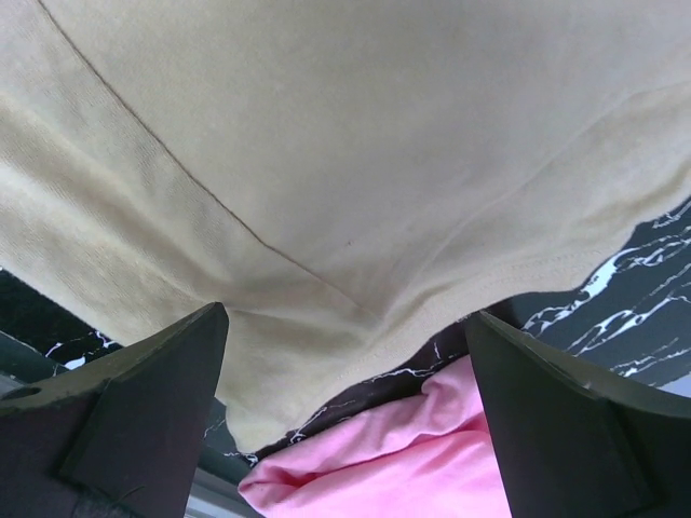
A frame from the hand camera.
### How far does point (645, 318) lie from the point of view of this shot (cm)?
26.2 cm.

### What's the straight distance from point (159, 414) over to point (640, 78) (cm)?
18.8 cm.

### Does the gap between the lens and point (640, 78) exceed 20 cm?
No.

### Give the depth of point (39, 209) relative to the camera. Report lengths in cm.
12.6 cm.

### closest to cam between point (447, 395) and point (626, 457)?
Point (626, 457).

